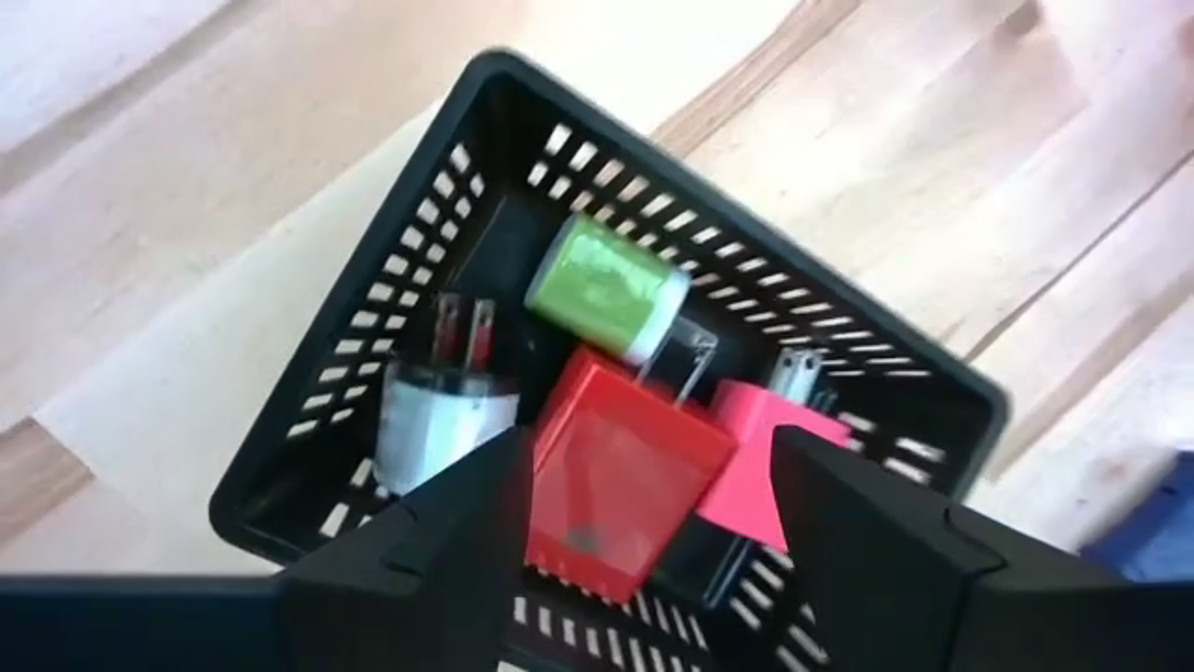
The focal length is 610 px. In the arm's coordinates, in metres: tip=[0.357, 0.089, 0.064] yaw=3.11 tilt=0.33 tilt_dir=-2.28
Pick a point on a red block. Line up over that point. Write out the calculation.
Red block: at (616, 475)
Spot straight below the gripper: (609, 403)
Error right in the image ≈ 0.002 m
Error up in the image ≈ -0.019 m
Image right, in the arm's axes = (cos(yaw), sin(yaw)) = (cos(3.11), sin(3.11)) = (-1.000, 0.032)
Image up, in the arm's axes = (-sin(yaw), cos(yaw)) = (-0.032, -1.000)
Move = error right · image right + error up · image up = 0.002 · (-1.000, 0.032) + (-0.019) · (-0.032, -1.000) = (-0.001, 0.019) m
Goal = tip + move = (0.357, 0.089) + (-0.001, 0.019) = (0.356, 0.108) m
Length of the move = √((-0.001)² + 0.019²) = 0.019 m
Lined up already (within 0.02 m)? 0.019 < 0.02, so yes
